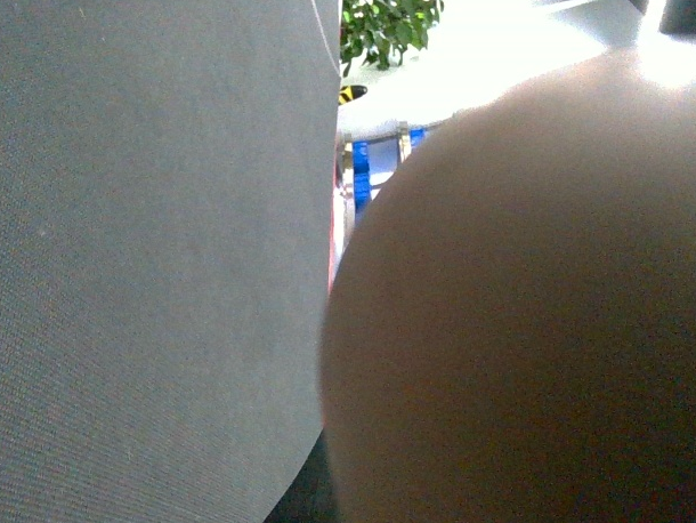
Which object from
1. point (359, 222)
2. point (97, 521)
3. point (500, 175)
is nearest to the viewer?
point (500, 175)

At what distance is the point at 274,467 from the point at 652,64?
1.460 feet

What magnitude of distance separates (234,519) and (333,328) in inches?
13.06

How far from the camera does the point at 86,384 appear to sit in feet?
0.768

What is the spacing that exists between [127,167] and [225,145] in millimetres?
170

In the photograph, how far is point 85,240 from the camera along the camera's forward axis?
25.2cm

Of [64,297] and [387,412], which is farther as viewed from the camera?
[64,297]

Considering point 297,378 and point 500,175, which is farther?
point 297,378

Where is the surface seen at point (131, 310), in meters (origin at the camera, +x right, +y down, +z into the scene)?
(-0.130, 0.029, 0.278)

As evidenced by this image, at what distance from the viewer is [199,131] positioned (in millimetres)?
410

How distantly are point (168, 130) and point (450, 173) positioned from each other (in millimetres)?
338

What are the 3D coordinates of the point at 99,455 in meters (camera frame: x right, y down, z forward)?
(-0.126, 0.099, 0.234)

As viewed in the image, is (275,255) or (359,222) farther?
(275,255)

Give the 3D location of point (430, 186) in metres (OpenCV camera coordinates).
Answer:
(0.013, -0.012, 0.074)

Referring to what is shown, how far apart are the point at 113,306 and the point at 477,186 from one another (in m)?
0.251

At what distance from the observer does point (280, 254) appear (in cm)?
56.2

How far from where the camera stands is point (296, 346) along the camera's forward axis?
1.826 ft

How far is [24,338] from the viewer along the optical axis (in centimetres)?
20.6

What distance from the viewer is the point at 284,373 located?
1.657 feet

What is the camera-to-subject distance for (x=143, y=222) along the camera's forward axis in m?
0.306

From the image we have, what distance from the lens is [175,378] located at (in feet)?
1.009

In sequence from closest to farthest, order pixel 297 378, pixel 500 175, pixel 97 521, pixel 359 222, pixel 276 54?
pixel 500 175 < pixel 359 222 < pixel 97 521 < pixel 297 378 < pixel 276 54

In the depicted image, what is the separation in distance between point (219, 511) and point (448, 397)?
329 millimetres
